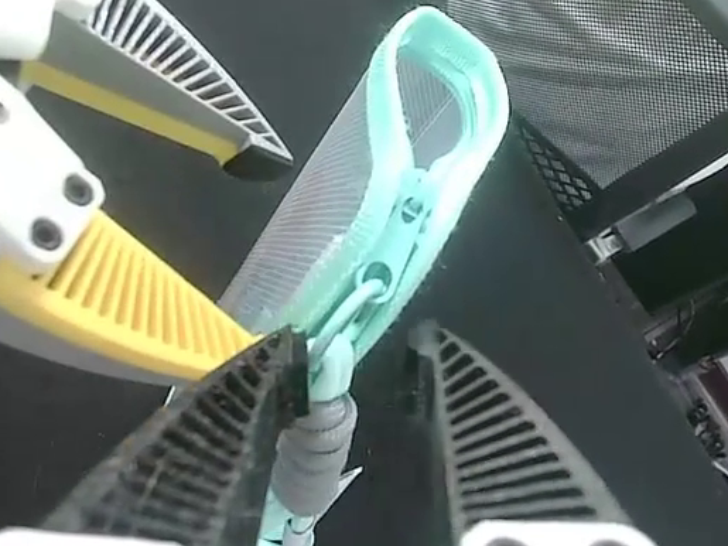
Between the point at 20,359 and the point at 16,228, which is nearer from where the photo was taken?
the point at 16,228

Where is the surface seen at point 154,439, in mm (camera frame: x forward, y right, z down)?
(91, -29, 23)

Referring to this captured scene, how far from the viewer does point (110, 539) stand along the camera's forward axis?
0.07 meters

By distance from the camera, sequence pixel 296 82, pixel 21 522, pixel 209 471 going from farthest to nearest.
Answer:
1. pixel 296 82
2. pixel 21 522
3. pixel 209 471

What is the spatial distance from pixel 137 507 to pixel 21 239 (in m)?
0.05

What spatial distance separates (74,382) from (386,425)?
0.510 ft

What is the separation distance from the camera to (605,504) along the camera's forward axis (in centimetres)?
8.6

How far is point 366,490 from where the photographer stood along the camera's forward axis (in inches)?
12.90

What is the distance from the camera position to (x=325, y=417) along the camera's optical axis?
0.13 metres

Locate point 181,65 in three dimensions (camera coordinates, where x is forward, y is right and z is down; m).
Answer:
(0.165, -0.047, -0.053)

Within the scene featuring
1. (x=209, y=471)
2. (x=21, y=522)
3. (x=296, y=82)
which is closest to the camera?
(x=209, y=471)

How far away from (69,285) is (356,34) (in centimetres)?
39.3

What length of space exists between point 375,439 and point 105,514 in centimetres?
27.0

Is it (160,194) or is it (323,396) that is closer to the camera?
(323,396)

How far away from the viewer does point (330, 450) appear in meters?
0.14

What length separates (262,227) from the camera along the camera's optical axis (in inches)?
14.19

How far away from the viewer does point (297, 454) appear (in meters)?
0.14

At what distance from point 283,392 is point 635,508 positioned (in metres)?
0.36

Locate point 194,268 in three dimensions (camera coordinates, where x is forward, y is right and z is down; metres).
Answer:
(0.336, -0.088, -0.003)

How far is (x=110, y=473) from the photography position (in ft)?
0.28

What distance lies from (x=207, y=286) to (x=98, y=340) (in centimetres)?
22.6

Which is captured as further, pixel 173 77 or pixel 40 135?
pixel 173 77

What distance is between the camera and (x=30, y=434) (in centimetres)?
27.6
